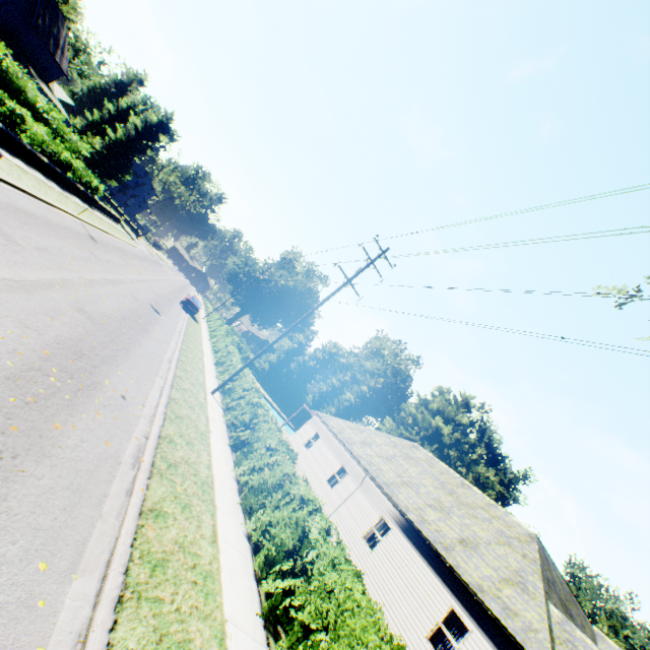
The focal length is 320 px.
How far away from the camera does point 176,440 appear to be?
8.20 meters

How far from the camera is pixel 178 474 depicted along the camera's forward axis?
7.01 m

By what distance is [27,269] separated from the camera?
823 cm

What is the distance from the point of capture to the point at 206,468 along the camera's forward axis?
8562 millimetres

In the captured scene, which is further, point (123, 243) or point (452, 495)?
point (123, 243)

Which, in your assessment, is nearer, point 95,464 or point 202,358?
point 95,464

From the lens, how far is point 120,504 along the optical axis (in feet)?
16.5

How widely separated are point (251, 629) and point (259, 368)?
45.5m

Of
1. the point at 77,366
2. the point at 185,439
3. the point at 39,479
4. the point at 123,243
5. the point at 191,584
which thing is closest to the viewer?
the point at 39,479

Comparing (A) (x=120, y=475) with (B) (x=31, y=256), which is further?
(B) (x=31, y=256)

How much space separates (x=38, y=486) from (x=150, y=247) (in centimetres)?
6776

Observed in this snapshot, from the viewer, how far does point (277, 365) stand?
51062mm

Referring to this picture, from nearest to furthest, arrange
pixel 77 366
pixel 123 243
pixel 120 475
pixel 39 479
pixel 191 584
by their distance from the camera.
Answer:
pixel 39 479
pixel 191 584
pixel 120 475
pixel 77 366
pixel 123 243

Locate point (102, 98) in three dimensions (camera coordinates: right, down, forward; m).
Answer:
(-52.43, -53.39, 76.44)

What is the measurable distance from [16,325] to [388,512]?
1701cm

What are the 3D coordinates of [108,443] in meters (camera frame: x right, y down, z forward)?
(-3.92, 2.14, 5.88)

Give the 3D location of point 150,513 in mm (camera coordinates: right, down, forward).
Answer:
(-2837, 3068, 5293)

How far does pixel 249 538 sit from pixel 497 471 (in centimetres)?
7826

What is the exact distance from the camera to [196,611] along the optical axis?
4.60 m

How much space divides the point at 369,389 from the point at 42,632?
56.6 metres

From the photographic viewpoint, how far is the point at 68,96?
74.5 meters

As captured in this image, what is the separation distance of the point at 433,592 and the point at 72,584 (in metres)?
14.0

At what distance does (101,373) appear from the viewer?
24.9ft
